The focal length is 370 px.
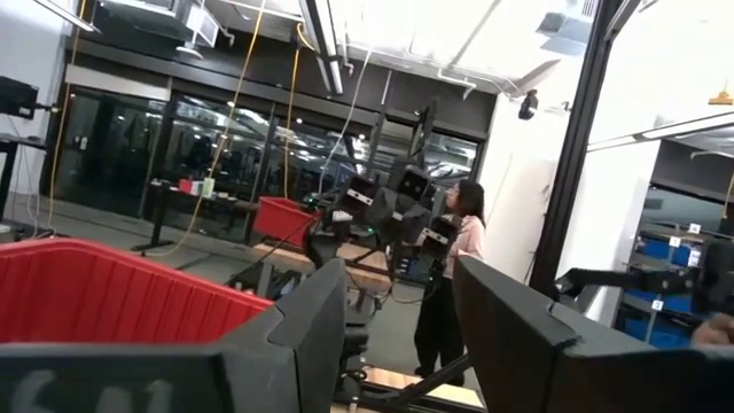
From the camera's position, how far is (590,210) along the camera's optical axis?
448.5 cm

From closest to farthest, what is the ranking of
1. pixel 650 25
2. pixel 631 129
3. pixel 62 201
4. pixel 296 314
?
pixel 296 314
pixel 650 25
pixel 631 129
pixel 62 201

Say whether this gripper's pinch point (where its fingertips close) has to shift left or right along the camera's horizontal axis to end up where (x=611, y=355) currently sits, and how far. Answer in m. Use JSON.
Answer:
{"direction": "right", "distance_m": 0.021}

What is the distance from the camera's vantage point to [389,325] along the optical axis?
398.6 cm

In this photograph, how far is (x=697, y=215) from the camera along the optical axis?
4979mm

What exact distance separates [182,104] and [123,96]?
0.81 metres

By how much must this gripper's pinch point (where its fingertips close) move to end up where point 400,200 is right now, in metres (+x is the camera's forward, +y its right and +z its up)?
(0.479, 0.039, 0.035)

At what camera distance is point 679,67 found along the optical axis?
3.20 metres

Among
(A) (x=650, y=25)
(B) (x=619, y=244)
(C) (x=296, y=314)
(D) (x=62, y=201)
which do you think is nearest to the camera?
(C) (x=296, y=314)

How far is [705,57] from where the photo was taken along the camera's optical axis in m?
2.98

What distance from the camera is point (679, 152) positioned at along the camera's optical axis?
5028mm

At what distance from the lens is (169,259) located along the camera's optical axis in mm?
4166

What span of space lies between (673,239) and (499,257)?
2219mm

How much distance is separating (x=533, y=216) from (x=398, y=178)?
16.789 ft

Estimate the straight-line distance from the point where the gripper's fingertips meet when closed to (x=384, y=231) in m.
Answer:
0.46

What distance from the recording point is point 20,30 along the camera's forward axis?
406.5cm

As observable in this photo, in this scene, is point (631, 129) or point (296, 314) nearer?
point (296, 314)

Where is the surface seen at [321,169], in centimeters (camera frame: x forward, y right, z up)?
(518.2, -66.6, 56.9)

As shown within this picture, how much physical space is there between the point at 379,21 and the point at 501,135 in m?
2.33

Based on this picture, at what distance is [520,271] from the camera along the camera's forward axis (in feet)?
17.09

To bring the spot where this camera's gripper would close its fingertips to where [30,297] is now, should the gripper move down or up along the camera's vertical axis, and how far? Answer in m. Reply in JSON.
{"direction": "down", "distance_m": 0.107}

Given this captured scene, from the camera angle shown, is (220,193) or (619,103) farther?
(220,193)

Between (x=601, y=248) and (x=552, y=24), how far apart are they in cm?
280.1

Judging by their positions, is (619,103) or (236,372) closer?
(236,372)

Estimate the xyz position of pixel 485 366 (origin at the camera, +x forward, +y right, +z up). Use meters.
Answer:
(0.084, 0.026, -0.035)

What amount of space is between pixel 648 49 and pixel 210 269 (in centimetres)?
484.3

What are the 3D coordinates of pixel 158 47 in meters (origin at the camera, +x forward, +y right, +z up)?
(5.077, -2.911, 2.245)
